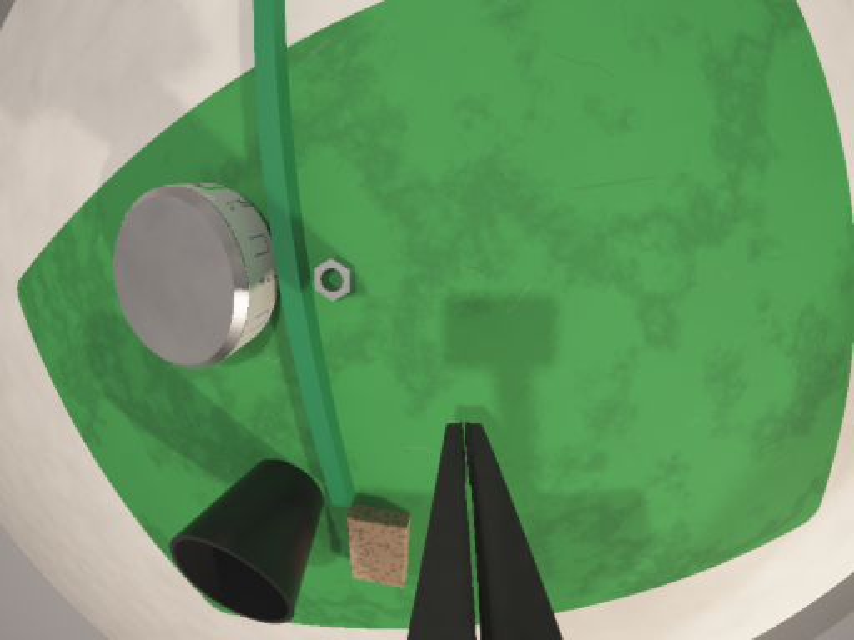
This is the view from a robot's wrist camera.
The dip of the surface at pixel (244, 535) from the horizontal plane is 82 deg.
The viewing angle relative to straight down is 20 deg.
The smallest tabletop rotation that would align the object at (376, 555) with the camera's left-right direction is 86 deg.
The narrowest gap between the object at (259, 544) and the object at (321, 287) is 4.2 inches.
